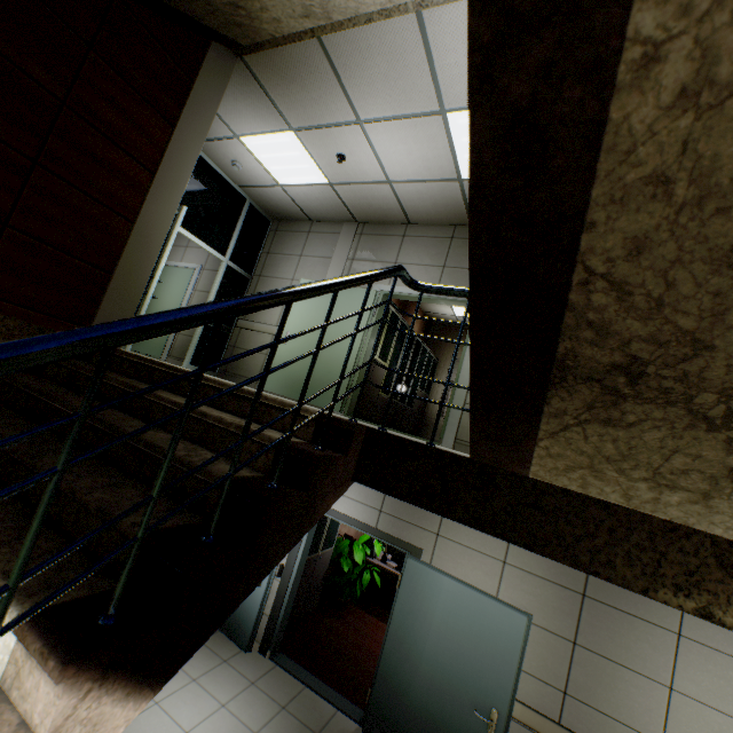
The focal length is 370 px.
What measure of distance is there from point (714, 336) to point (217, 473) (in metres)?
1.59

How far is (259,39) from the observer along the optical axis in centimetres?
349

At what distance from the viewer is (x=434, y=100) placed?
370cm

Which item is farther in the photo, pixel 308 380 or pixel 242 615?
pixel 242 615

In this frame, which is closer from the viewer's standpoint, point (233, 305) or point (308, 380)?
point (233, 305)

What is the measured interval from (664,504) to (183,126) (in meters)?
4.45

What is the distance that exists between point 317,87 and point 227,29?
975mm

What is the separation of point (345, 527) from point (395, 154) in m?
7.36

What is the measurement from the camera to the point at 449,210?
5348mm

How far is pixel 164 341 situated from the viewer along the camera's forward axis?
25.3 ft

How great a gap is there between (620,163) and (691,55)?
0.15 meters

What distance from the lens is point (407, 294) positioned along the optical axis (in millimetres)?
5715

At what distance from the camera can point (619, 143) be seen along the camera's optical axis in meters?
0.62

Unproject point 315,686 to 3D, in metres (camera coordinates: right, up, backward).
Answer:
(-0.67, -4.21, -4.82)

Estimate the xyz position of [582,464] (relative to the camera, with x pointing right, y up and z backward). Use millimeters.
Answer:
(727, -330, -1233)

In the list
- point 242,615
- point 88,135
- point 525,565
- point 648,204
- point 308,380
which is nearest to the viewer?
point 648,204

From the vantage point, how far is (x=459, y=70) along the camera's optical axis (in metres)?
3.33

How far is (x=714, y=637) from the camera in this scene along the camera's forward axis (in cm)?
346

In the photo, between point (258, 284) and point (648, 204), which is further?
point (258, 284)

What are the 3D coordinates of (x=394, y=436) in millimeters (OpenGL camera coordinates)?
(148, -372, -1934)

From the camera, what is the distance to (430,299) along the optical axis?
559 cm

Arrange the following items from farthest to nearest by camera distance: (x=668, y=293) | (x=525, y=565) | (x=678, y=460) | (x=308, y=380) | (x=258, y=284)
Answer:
1. (x=258, y=284)
2. (x=525, y=565)
3. (x=308, y=380)
4. (x=678, y=460)
5. (x=668, y=293)

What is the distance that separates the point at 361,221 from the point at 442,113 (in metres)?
2.69
